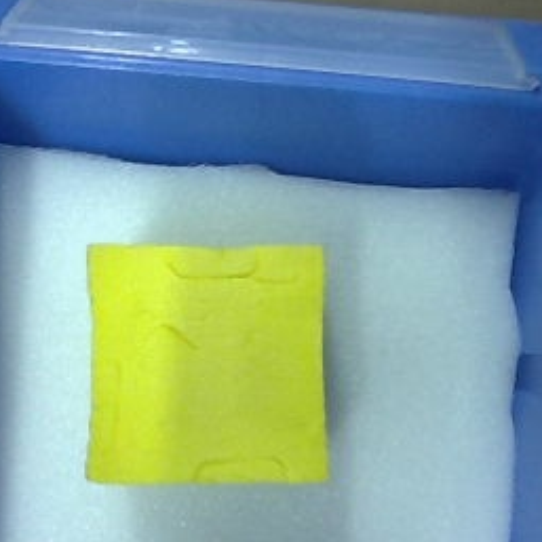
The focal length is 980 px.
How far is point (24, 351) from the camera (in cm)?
30.1
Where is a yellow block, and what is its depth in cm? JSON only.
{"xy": [207, 336], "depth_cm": 24.4}
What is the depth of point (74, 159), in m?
0.306
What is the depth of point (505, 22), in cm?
29.9
